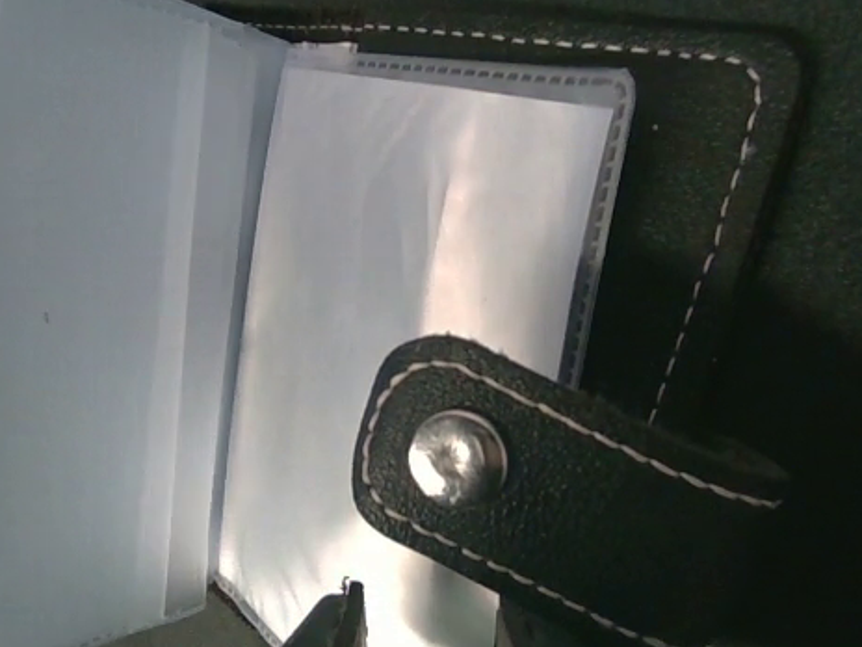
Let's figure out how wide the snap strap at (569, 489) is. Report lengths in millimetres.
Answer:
20 mm.
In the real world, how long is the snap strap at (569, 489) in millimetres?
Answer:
37 mm.
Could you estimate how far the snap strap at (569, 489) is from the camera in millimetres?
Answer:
64 mm.
